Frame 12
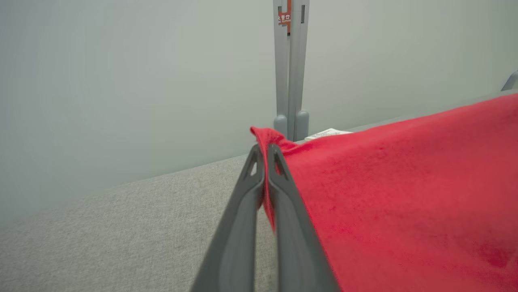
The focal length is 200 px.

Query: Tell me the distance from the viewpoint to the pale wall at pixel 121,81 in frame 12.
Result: about 41.2 cm
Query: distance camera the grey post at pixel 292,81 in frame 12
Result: about 51.4 cm
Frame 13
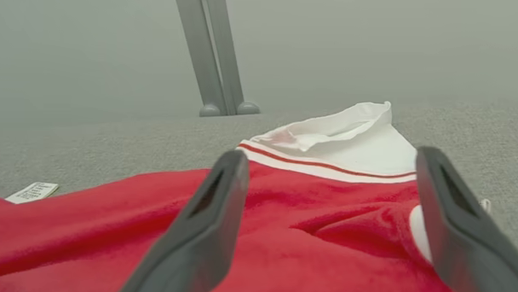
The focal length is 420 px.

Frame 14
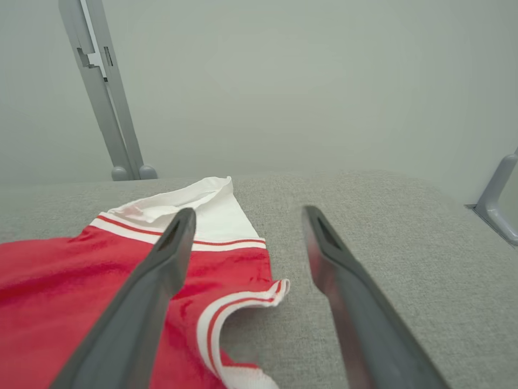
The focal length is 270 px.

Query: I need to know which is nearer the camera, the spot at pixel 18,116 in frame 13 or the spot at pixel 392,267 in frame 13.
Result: the spot at pixel 392,267 in frame 13
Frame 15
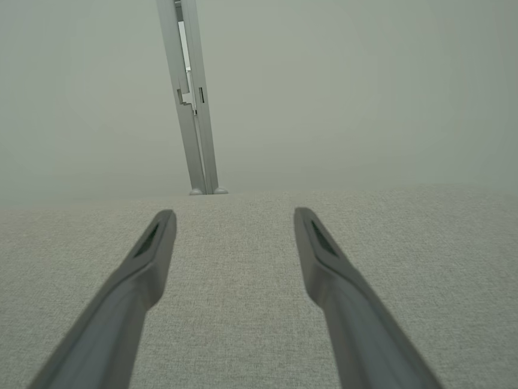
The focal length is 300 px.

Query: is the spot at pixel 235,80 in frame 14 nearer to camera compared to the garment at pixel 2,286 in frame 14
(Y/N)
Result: N
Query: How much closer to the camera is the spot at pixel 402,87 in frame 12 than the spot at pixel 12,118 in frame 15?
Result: 9.6 cm
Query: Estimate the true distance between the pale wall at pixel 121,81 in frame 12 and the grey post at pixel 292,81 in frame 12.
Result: about 39.3 cm
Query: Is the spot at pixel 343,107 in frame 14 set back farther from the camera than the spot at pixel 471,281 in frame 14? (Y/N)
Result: Y
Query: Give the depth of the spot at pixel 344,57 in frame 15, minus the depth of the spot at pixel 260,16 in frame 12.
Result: 25.1 cm
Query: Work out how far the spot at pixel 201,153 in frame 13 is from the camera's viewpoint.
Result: about 38.3 cm
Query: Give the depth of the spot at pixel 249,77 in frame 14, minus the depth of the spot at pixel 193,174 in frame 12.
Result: 30.3 cm
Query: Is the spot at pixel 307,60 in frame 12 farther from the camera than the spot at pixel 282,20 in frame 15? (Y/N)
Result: N
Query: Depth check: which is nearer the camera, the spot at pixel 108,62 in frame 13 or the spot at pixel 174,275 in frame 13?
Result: the spot at pixel 174,275 in frame 13
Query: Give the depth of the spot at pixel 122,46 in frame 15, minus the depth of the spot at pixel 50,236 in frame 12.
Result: 45.0 cm
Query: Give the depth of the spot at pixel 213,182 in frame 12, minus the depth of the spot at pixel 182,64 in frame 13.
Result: -51.5 cm
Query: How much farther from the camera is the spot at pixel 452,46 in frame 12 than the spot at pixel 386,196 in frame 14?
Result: 23.7 cm
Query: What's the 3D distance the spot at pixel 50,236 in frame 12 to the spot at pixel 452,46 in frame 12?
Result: about 95.8 cm
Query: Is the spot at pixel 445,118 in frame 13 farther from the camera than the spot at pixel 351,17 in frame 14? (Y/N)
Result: N
